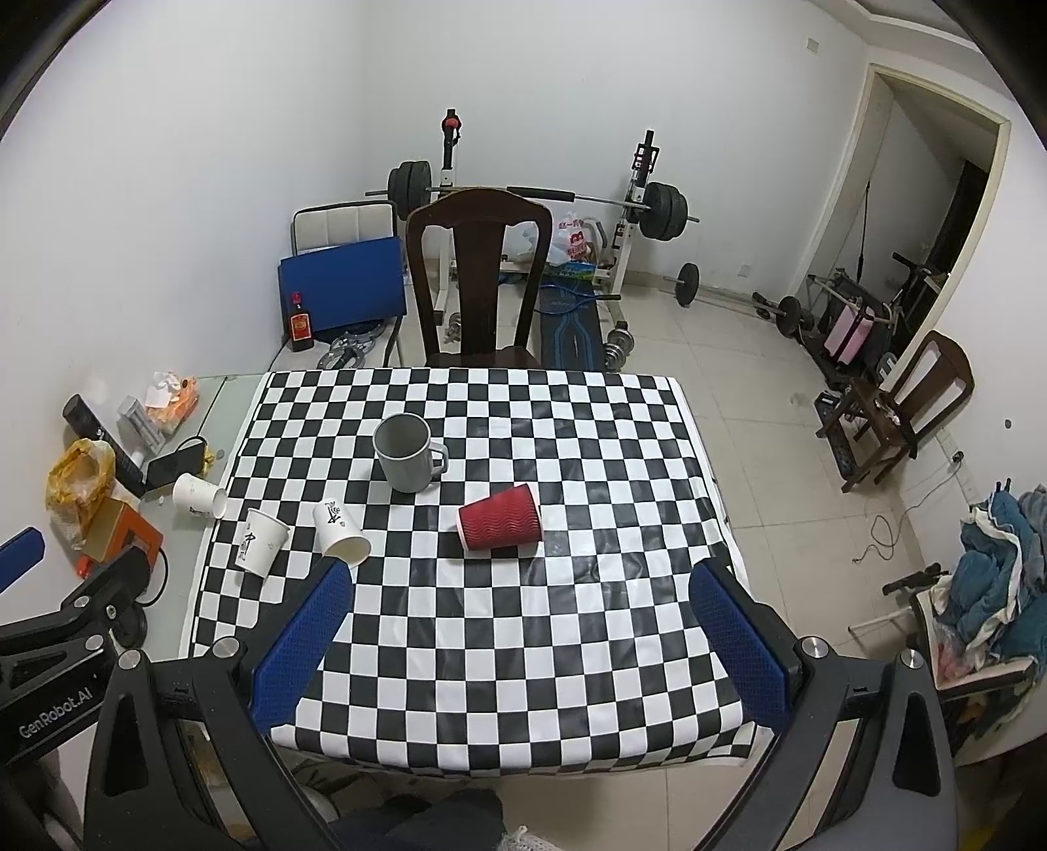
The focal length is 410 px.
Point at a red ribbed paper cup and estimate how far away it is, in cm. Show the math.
Location: (500, 516)
Edges: (458, 536), (538, 510)
Apparent size = sqrt((538 - 458)**2 + (536 - 510)**2) = 84 px
True size ~ 11.2 cm
Depth = focal length * true size / apparent size = 410 * 11.2 / 84 = 54.7 cm
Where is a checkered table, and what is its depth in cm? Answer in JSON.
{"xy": [523, 642], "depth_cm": 49.1}
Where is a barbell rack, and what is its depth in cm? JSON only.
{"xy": [635, 203], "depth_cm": 175.9}
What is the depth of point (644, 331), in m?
2.177
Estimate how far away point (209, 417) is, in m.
0.670
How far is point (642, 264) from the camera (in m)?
2.392
